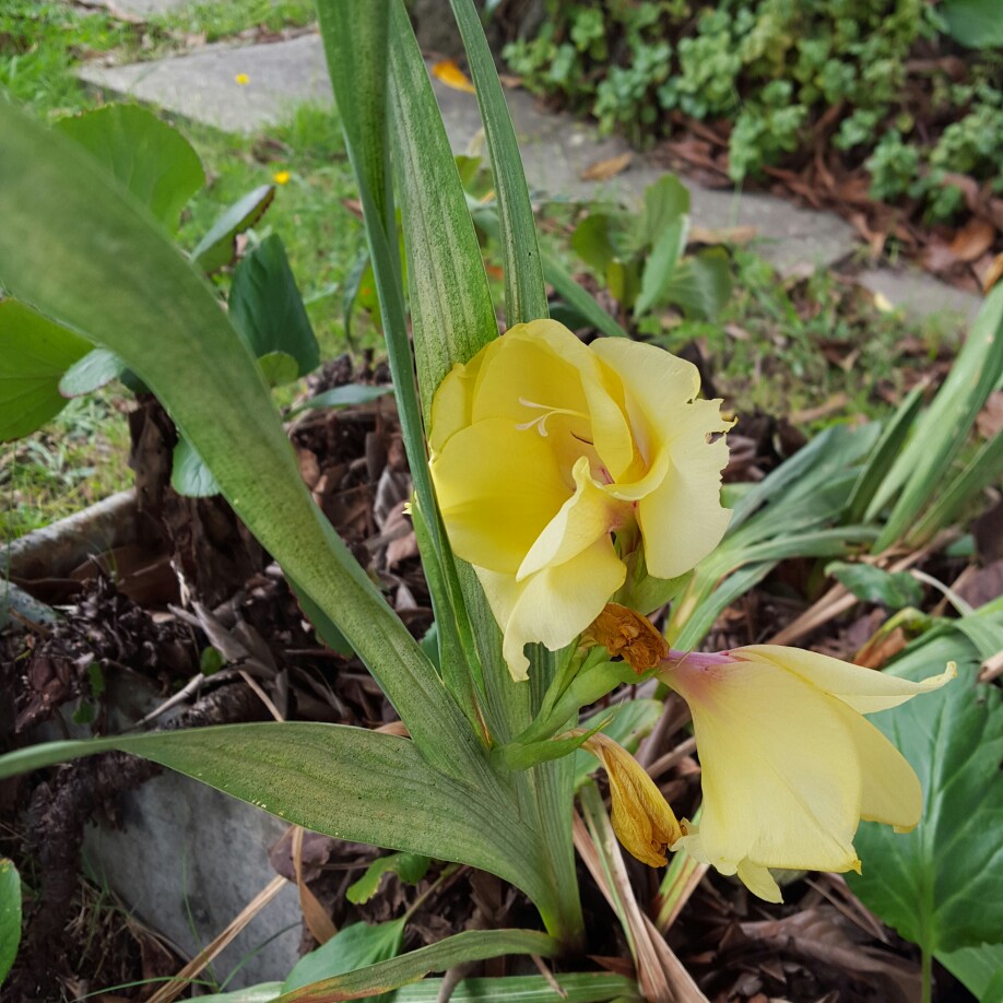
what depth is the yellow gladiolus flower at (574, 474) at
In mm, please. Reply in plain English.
The yellow gladiolus flower at (574, 474) sits about 391 millimetres away.
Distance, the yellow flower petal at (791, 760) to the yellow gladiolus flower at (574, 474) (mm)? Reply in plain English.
~106 millimetres
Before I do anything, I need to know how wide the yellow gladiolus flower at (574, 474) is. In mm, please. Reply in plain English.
92 millimetres wide.
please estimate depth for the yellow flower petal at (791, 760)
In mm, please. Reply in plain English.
The camera is 400 millimetres from the yellow flower petal at (791, 760).
